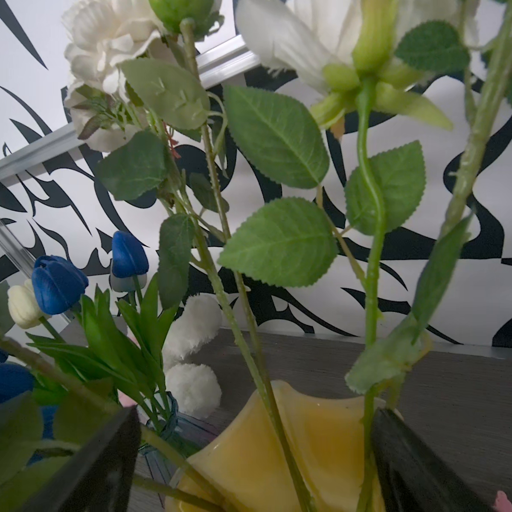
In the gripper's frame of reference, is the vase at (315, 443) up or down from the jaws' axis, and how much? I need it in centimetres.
Go 8.7 centimetres down.
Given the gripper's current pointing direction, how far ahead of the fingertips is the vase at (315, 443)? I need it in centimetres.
4.8 centimetres from the fingertips.
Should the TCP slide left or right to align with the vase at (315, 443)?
Right!
